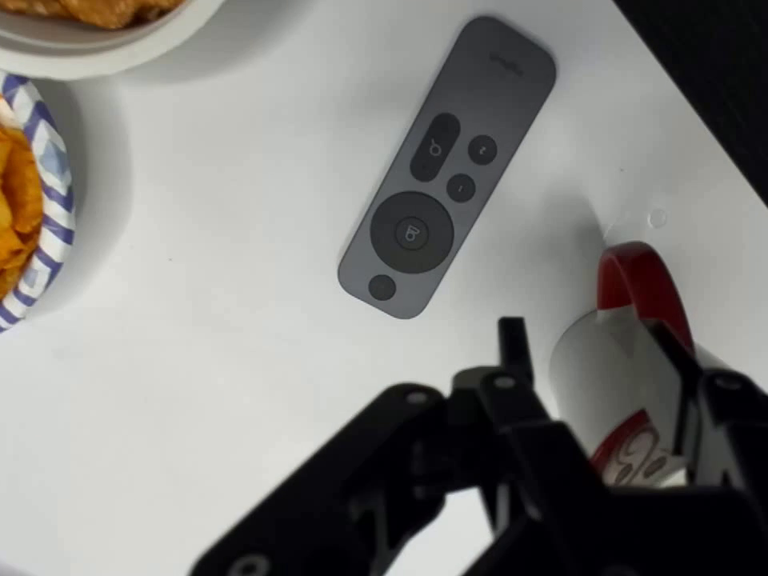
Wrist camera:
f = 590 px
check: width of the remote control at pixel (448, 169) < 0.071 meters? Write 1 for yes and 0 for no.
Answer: 1
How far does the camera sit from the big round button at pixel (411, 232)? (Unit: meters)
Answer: 0.280 meters, roughly.
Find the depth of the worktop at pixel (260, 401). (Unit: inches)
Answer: 12.1 inches.
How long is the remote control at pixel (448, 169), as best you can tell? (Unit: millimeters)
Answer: It comes to about 145 millimeters.
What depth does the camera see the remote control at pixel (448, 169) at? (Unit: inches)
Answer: That's 10.7 inches.
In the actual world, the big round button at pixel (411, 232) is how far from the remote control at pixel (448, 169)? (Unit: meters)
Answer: roughly 0.035 meters
